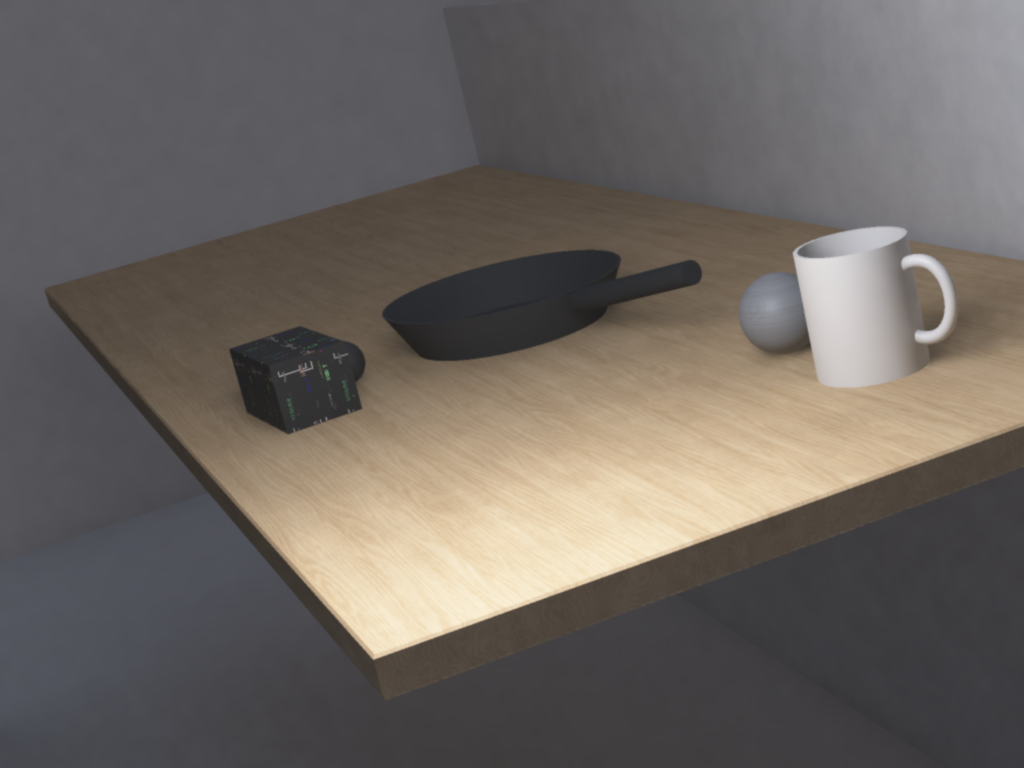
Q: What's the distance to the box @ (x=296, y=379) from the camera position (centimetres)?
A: approximately 164 cm
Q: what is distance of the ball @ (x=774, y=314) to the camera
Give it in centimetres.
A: approximately 149 cm
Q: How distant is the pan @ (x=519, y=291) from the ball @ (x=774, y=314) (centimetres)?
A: approximately 49 cm
